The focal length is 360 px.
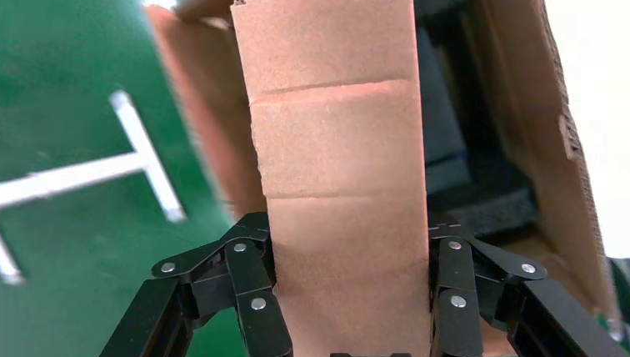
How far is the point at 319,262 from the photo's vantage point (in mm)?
130

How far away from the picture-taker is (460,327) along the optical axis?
85 millimetres

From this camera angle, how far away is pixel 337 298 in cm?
13.1

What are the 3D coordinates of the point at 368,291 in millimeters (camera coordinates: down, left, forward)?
(41, -19, 128)

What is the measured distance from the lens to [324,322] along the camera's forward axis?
134mm

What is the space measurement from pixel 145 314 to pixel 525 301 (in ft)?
0.345

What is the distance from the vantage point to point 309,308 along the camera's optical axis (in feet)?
0.440

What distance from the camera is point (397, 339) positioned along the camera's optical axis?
13.0 centimetres

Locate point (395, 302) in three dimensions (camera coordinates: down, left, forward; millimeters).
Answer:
(44, -29, 127)

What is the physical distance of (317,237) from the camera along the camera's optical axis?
5.03 inches

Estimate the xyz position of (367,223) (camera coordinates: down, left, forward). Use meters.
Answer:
(0.015, -0.018, 0.123)

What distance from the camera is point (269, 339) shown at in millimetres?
83

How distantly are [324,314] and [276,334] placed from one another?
52 mm

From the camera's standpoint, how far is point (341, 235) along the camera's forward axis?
4.96 inches

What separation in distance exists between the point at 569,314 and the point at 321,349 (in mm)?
85

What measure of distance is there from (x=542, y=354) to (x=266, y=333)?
0.246 feet
